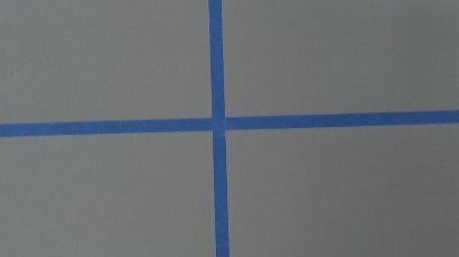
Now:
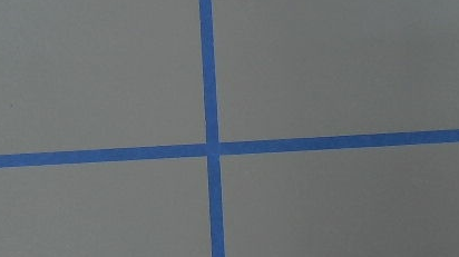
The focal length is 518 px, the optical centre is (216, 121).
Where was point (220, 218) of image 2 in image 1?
[224, 194]
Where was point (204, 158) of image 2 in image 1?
[209, 133]
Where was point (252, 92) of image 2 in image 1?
[260, 67]
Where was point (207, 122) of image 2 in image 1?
[214, 96]
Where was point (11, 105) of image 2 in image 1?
[11, 73]
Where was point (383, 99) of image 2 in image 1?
[395, 77]
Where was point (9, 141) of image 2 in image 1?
[9, 111]
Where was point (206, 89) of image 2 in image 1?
[213, 62]
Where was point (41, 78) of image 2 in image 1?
[43, 46]
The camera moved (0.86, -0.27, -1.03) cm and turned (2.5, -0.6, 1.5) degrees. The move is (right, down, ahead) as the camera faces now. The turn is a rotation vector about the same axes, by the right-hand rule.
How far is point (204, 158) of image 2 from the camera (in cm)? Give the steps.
Same point in image 1: (209, 133)
Lens distortion: small
With the camera's turn undone = (209, 133) rotated by (-2.5, 0.6, -1.5) degrees = (215, 156)
Shift in x = 215 - 204 = 11 px
Pixels from centre = 215 - 216 = -1 px
Depth = (focal length · move right - pixels from centre · move ahead) / shift = (518 · 0.86 - (-1) · (-1.03)) / 11 = (445.48 - 1.03) / 11 = 444.45 / 11 = 40.4 cm
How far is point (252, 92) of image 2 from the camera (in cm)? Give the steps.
Same point in image 1: (260, 67)
Lens distortion: small
With the camera's turn undone = (260, 67) rotated by (-2.5, 0.6, -1.5) degrees = (264, 89)
Shift in x = 264 - 252 = 12 px
Pixels from centre = 264 - 216 = 48 px
Depth = (focal length · move right - pixels from centre · move ahead) / shift = (518 · 0.86 - 48 · (-1.03)) / 12 = (445.48 - (-49.44)) / 12 = 494.92 / 12 = 41.2 cm
